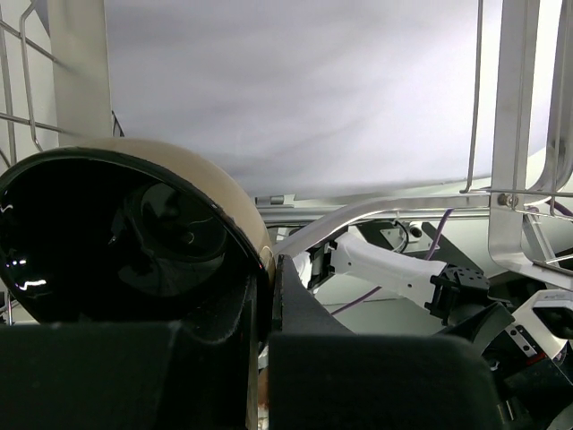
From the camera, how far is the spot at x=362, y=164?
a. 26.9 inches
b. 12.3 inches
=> a.
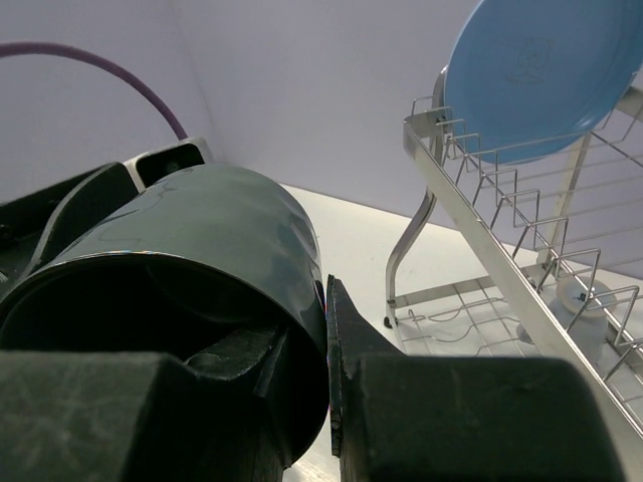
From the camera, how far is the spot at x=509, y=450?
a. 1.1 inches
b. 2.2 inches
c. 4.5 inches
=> a.
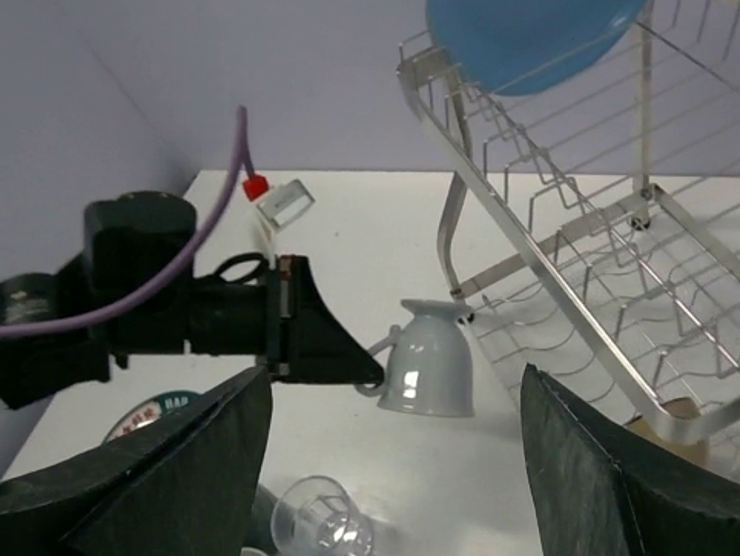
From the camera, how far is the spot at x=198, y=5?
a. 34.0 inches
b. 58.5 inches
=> a.
